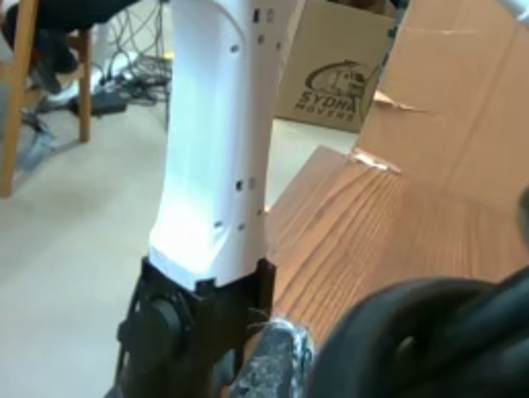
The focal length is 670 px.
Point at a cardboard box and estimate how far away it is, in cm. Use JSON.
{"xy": [341, 37], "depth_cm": 308.6}
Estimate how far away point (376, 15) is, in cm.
301.6
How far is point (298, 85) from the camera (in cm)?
321.8
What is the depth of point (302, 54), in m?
3.163
